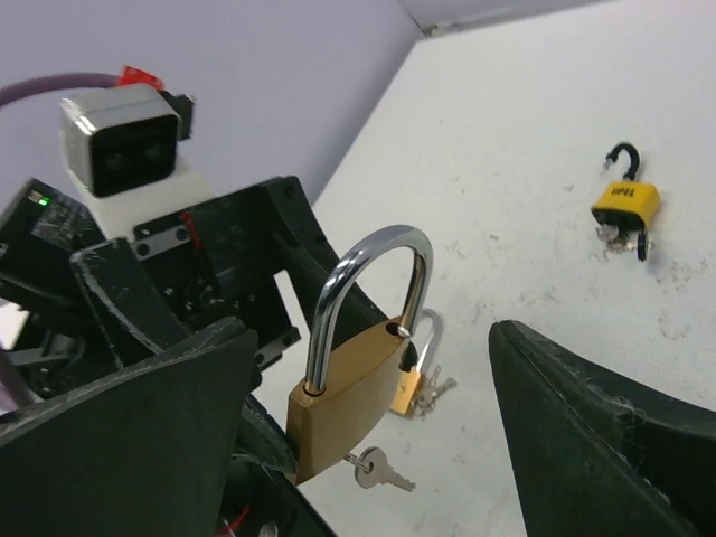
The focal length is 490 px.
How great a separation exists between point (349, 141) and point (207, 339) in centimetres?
81.9

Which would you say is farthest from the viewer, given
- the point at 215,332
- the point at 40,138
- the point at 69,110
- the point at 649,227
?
the point at 40,138

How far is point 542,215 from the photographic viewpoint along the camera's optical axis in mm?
502

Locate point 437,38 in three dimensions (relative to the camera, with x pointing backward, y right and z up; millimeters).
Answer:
(-850, 142, 407)

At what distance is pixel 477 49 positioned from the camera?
745 mm

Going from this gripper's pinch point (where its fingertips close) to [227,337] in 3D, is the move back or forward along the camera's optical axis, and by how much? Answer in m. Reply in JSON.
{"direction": "back", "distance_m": 0.019}

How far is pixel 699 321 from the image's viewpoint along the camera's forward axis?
35.1 cm

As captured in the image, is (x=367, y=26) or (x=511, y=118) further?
(x=367, y=26)

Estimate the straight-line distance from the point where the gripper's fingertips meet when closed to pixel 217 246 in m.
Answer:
0.13

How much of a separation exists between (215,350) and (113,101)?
149 millimetres

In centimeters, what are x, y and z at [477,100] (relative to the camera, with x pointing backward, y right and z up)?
(-68.3, 17.0, 24.0)

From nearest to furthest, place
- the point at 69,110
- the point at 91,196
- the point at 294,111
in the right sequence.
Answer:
the point at 69,110, the point at 91,196, the point at 294,111

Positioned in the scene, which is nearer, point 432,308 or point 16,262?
point 16,262

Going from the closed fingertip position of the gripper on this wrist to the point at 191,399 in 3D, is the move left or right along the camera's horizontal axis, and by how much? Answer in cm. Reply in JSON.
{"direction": "left", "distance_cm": 3.9}

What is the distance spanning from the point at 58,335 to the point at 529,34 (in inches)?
26.75

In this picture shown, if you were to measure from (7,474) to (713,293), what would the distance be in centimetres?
43.0

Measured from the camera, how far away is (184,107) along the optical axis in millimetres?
228

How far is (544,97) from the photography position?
0.59 meters

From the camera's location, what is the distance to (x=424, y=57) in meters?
0.85

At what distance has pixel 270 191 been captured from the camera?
25.6 centimetres

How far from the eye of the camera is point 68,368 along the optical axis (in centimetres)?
31.4

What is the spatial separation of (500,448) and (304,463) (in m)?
0.27

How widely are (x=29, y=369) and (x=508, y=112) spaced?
22.57 inches

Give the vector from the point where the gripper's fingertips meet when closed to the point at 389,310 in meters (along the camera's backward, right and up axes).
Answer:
(-0.436, 0.035, -0.032)

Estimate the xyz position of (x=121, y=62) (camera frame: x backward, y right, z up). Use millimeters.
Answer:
(-672, -323, 282)

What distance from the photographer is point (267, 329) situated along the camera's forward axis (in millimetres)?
278

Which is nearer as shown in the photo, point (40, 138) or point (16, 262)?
point (16, 262)
